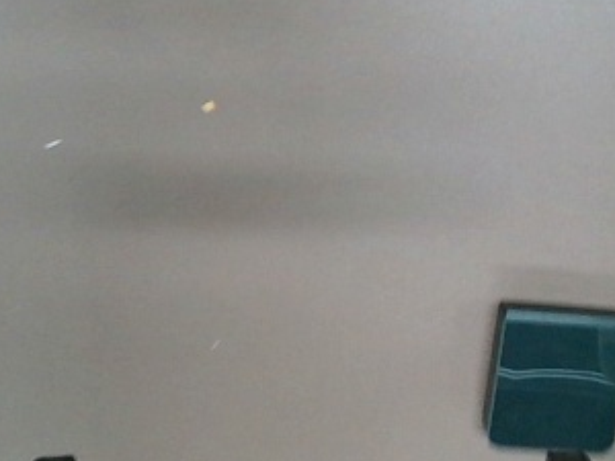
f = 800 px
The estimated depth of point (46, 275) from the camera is 441 mm.
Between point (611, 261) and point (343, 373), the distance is 159 mm.
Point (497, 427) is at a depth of 444 mm.
